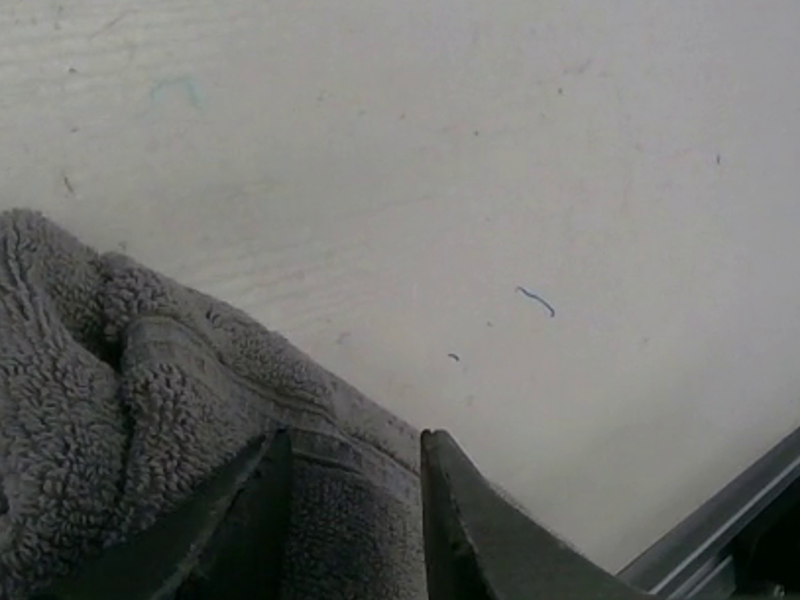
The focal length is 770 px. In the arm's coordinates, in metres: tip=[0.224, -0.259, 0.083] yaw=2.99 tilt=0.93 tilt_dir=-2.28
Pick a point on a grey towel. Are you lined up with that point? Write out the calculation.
Grey towel: at (56, 392)
Spot straight below the gripper: (348, 439)
Gap right in the image ≈ -0.050 m
Gap up in the image ≈ 0.013 m
Image right, in the arm's axes = (cos(yaw), sin(yaw)) = (cos(2.99), sin(2.99)) = (-0.989, 0.151)
Image up, in the arm's axes = (-sin(yaw), cos(yaw)) = (-0.151, -0.989)
Move = gap right × image right + gap up × image up = -0.050 × (-0.989, 0.151) + 0.013 × (-0.151, -0.989) = (0.047, -0.020) m
Target = tip + move = (0.224, -0.259) + (0.047, -0.020) = (0.271, -0.279) m
Distance to move = √(0.047² + (-0.020)²) = 0.051 m
Lined up (within 0.02 m)? 0.051 ≥ 0.02, so no
